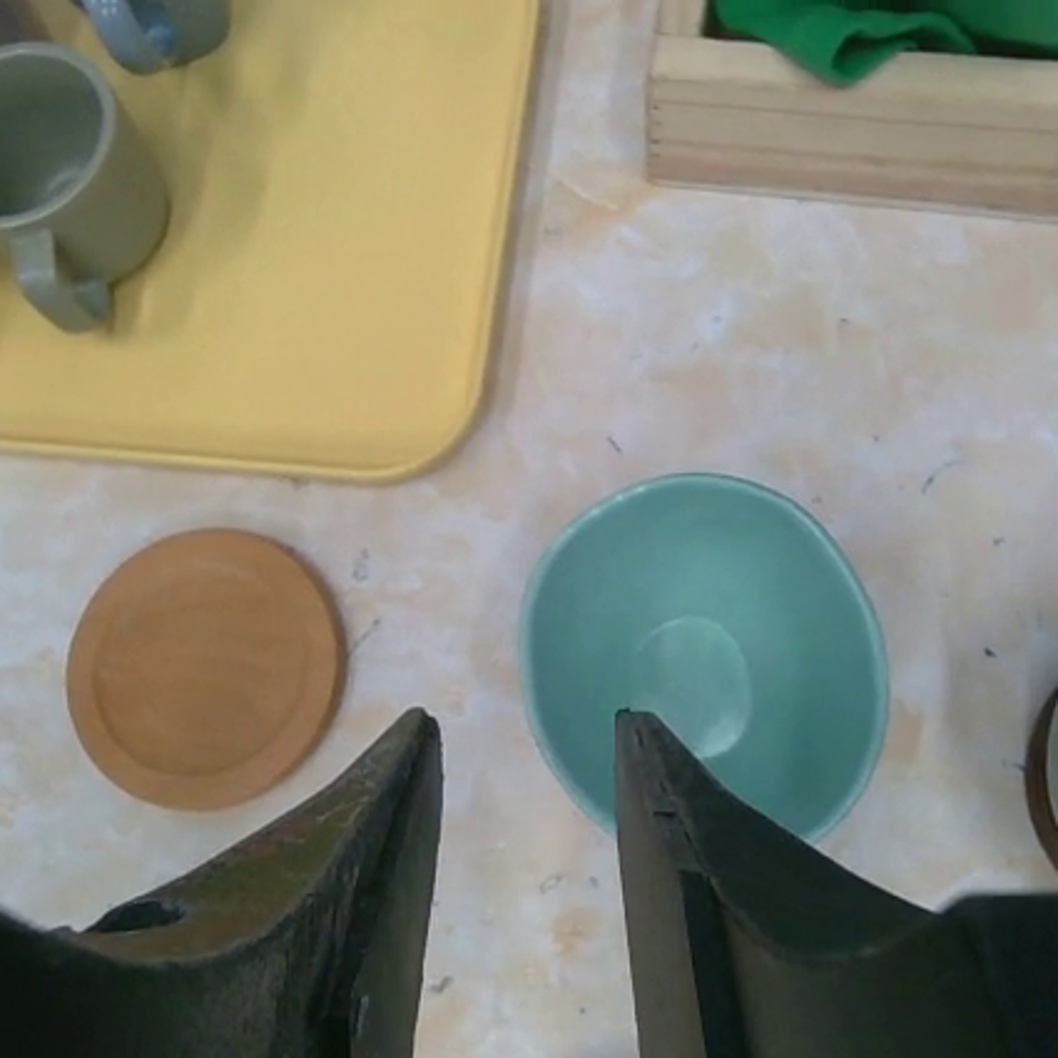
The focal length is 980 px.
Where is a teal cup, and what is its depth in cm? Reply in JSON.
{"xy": [695, 603], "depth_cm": 28.4}
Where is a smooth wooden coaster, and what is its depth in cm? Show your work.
Pixel: (210, 646)
Endpoints: (103, 771), (306, 568)
Size in pixels = √((306 - 103)² + (771 - 568)²) = 287 px
Actual size ≈ 8.9 cm
Depth = focal length · actual size / size in pixels = 980 · 8.9 / 287 = 30.4 cm
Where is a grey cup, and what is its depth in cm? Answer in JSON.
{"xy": [33, 155], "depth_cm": 33.6}
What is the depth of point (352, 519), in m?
0.321
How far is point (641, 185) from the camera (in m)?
0.341
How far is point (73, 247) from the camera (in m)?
0.309
